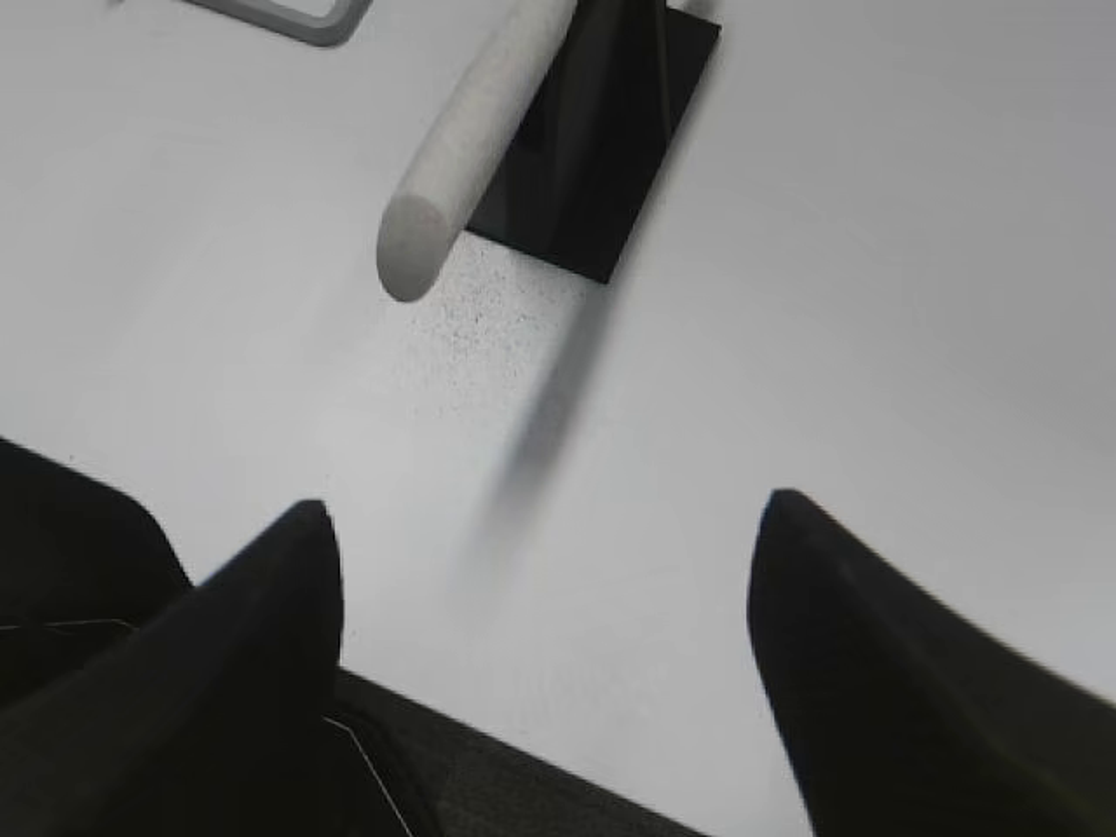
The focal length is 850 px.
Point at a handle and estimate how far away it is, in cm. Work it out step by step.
Position in the image: (436, 199)
Edges: (437, 122), (501, 158)
Size in pixels = sqrt((501 - 437)^2 + (158 - 122)^2) = 73 px
True size: about 1.9 cm
Distance from the camera = focal length * true size / size in pixels = 850 * 1.9 / 73 = 22.1 cm
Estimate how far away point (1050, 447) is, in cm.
35.6
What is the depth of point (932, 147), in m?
0.407
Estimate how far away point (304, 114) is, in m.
0.398
